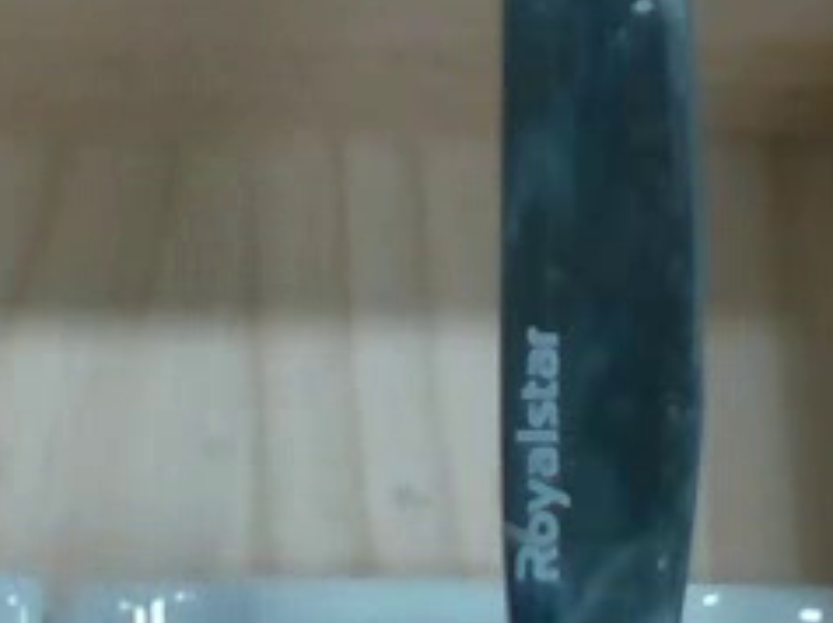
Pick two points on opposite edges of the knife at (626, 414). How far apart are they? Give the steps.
Physical size ≈ 1.6 cm
Edges: (502, 414), (701, 414)
Size in pixels = 701 − 502 = 199 px
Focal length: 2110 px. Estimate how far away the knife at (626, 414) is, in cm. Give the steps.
Depth = focal length × physical size / size in pixels = 2110 × 1.6 / 199 = 17.0 cm
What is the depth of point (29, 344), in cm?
32.1
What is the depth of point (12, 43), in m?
0.30
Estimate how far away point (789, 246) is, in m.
0.33
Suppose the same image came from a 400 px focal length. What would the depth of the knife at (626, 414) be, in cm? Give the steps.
Depth = focal length × physical size / size in pixels = 400 × 1.6 / 199 = 3.2 cm
